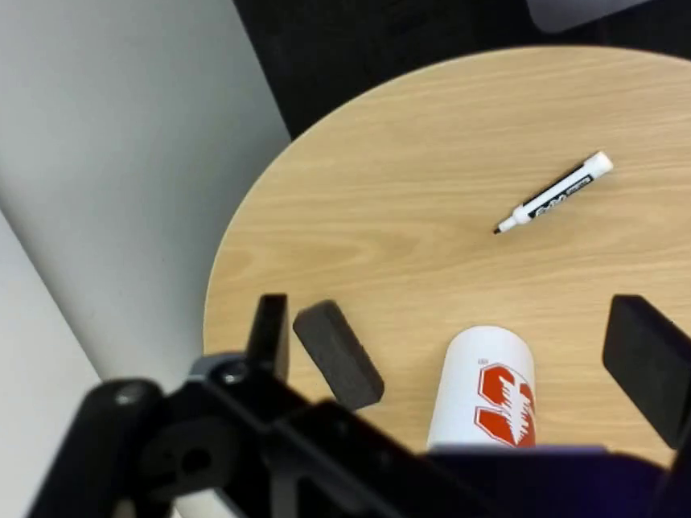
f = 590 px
Input: how far away is the marker at (556, 192) from the camera in this shot
Output: 52.6 cm
Input: Given 100 cm, is point (162, 322) nearer the camera than that? Write 1 for yes and 0 for no.
Output: 1
Input: From this vantage point, how far off is the eraser at (339, 355)?
Output: 65.4 cm
